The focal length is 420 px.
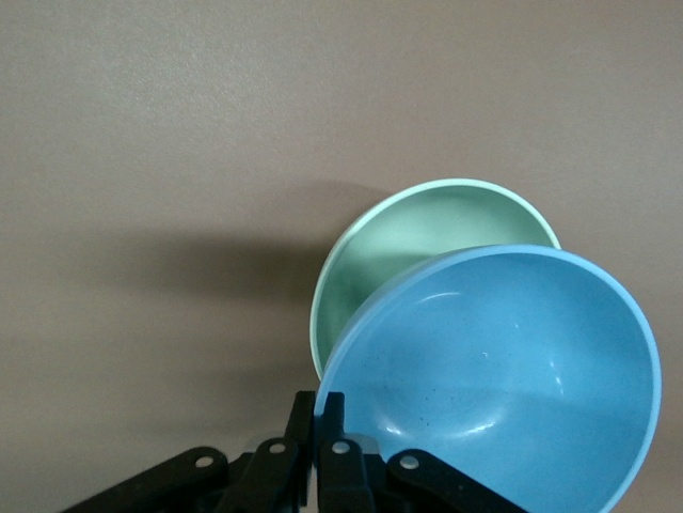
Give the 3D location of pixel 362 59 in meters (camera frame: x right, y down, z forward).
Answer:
(0.009, -0.103, 0.210)

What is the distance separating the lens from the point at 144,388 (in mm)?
223

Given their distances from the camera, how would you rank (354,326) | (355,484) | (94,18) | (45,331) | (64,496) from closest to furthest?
(355,484), (354,326), (94,18), (45,331), (64,496)

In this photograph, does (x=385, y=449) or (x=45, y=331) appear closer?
(x=385, y=449)

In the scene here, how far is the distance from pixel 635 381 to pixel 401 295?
9.9cm

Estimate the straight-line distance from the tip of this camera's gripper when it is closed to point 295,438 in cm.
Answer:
3.9

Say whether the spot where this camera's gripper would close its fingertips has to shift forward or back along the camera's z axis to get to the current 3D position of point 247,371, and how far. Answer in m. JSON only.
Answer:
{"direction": "forward", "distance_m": 0.070}

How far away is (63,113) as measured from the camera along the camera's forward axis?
186mm

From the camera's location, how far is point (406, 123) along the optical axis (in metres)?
0.22

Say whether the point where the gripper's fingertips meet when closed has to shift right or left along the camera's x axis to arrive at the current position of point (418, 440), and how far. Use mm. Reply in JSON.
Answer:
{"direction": "right", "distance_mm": 45}

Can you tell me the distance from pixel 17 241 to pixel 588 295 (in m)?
0.25

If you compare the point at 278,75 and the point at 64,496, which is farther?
the point at 64,496

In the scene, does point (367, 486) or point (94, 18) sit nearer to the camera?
point (367, 486)

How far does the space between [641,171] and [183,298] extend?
0.29 m

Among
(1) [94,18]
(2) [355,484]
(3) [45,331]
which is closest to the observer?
(2) [355,484]

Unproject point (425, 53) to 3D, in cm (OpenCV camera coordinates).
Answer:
(4.2, -10.9, 21.7)

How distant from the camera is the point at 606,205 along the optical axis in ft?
0.86

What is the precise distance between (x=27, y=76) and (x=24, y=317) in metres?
0.11

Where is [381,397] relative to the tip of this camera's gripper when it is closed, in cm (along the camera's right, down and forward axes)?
(2.7, -0.2, 2.0)

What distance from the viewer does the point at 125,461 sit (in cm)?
23.0

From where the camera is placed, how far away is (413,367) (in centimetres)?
18.7

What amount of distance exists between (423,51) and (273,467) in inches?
8.10

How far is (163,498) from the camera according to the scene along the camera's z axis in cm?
9.6

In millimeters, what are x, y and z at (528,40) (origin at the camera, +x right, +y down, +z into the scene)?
(102, -123, 228)

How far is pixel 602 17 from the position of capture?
0.23 metres

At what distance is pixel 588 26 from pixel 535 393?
0.21 metres

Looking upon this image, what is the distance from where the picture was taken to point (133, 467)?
23.2 cm
